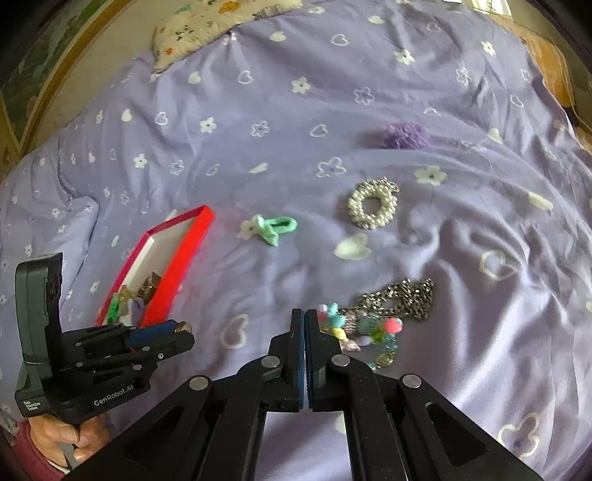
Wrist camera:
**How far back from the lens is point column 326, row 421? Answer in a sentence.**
It's 11 centimetres away.

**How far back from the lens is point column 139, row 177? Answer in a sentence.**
It's 55 centimetres away.

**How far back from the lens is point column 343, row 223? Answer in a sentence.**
It's 25 centimetres away.

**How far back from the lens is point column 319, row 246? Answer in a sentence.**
It's 24 centimetres away.

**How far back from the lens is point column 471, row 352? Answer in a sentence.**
It's 10 centimetres away.

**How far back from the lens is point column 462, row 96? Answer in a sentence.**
It's 33 centimetres away.

